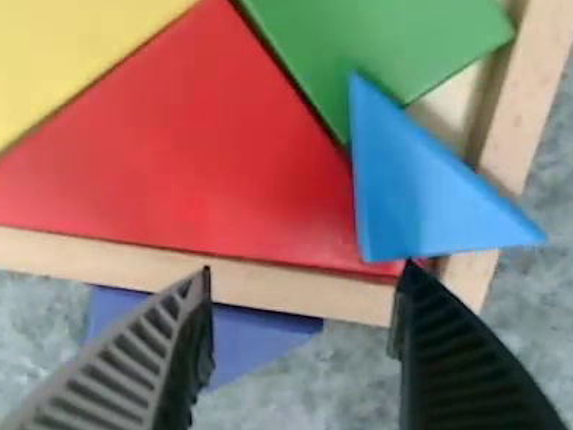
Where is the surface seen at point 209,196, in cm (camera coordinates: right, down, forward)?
(-1.3, -0.3, 11.5)

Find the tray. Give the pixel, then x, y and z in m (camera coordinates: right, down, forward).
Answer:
(540, 51), at (0.041, -0.026, 0.107)

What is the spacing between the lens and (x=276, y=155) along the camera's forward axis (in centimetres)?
11.3

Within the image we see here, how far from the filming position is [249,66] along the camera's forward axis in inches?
4.12

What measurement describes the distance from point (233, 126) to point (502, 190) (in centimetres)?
5.0

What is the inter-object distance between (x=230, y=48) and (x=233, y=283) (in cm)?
4.4

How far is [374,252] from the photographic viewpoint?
117 mm

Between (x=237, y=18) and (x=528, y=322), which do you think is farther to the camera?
(x=528, y=322)

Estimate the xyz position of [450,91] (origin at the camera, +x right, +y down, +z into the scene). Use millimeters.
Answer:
(28, -21, 114)

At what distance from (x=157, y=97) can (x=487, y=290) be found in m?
0.076

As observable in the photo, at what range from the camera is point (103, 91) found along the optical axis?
106mm

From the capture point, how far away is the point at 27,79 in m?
0.105

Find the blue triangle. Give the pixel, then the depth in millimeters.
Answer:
(421, 189), 112 millimeters

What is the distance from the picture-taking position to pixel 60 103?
107 millimetres

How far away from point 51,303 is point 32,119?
4.2 centimetres

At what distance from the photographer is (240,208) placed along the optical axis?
117mm

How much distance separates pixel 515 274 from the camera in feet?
0.438
